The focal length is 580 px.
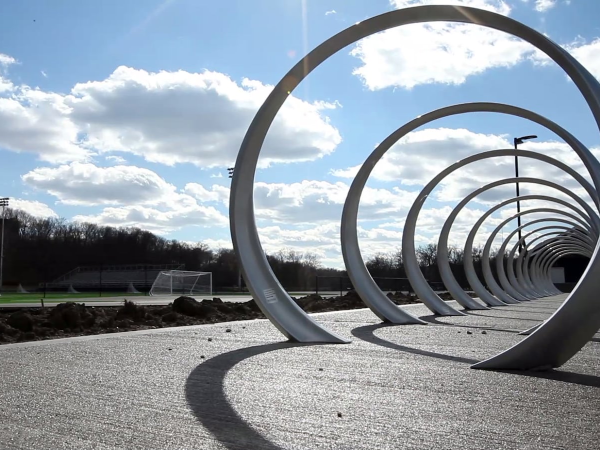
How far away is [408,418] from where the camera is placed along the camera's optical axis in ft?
13.3

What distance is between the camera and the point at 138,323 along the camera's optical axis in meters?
12.1

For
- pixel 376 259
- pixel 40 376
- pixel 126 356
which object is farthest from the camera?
pixel 376 259

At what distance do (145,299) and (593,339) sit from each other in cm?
2549

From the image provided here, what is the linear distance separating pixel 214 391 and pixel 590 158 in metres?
8.97

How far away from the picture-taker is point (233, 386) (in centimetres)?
520

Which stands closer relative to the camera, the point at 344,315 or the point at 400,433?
the point at 400,433

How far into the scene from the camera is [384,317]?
12.1 metres

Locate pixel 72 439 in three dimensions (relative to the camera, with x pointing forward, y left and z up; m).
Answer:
(3.49, 1.37, -1.29)

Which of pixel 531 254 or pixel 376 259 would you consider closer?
pixel 531 254

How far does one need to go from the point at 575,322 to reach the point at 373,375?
2.01 meters

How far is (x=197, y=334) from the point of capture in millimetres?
9954

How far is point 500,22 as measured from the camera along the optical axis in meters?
7.01

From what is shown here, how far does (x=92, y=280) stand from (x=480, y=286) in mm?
56046

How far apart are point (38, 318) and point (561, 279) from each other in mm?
54477

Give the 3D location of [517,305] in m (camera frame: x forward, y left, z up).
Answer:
(22.04, -8.11, -3.01)

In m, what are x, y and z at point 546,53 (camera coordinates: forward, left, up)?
(6.75, -2.81, 1.95)

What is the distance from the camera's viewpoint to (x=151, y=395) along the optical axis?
4756 millimetres

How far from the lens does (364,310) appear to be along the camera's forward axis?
17342 millimetres

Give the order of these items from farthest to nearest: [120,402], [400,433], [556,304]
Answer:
[556,304] → [120,402] → [400,433]

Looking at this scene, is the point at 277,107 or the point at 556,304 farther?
the point at 556,304

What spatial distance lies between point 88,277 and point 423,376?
6803 cm

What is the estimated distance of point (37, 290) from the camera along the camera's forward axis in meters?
61.6
